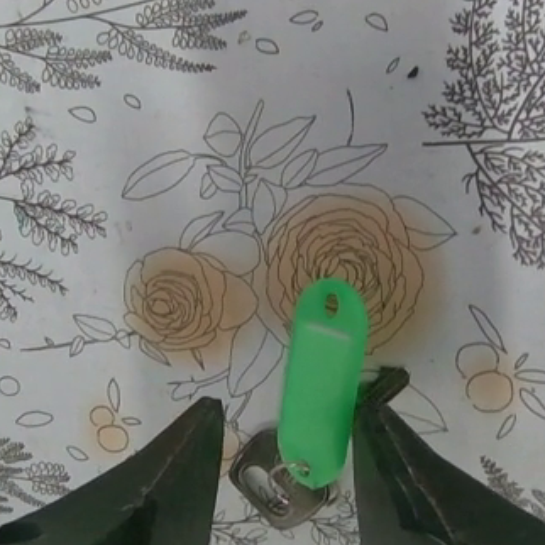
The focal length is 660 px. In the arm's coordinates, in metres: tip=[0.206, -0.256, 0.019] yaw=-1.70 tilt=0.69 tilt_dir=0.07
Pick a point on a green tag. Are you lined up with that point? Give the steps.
Green tag: pixel (327, 346)
Going straight down, the gripper lands at: (283, 419)
Gap right in the image ~ 0.011 m
Gap up in the image ~ 0.019 m
Image right, in the arm's axes = (cos(yaw), sin(yaw)) = (cos(-1.70), sin(-1.70)) = (-0.129, -0.992)
Image up, in the arm's axes = (-sin(yaw), cos(yaw)) = (0.992, -0.129)
Move = gap right * image right + gap up * image up = 0.011 * (-0.129, -0.992) + 0.019 * (0.992, -0.129) = (0.017, -0.013) m
New position = tip + move = (0.206, -0.256) + (0.017, -0.013) = (0.223, -0.269) m
Distance to move = sqrt(0.017**2 + (-0.013)**2) = 0.021 m
Lined up (within 0.02 m)? 0.021 >= 0.02, so no
